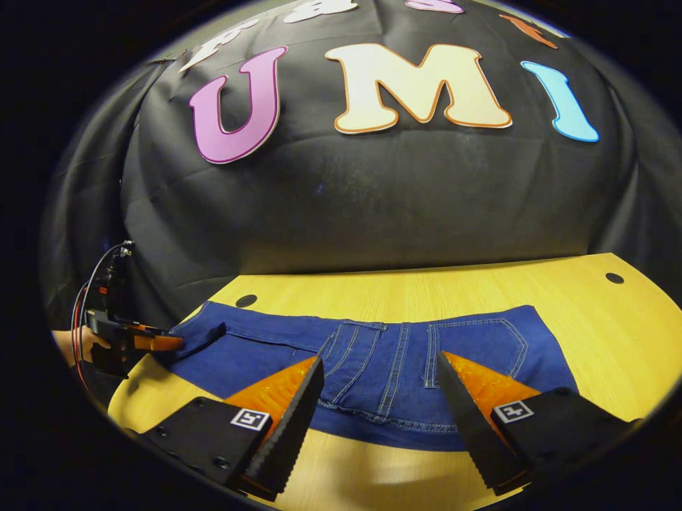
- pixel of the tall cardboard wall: Tall cardboard wall not visible.
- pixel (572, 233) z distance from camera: 34 cm.
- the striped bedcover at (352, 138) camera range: Not found.
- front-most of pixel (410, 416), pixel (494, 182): Pixel (410, 416).
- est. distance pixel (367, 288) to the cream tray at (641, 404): Not visible.
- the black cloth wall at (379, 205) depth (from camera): 45 cm.
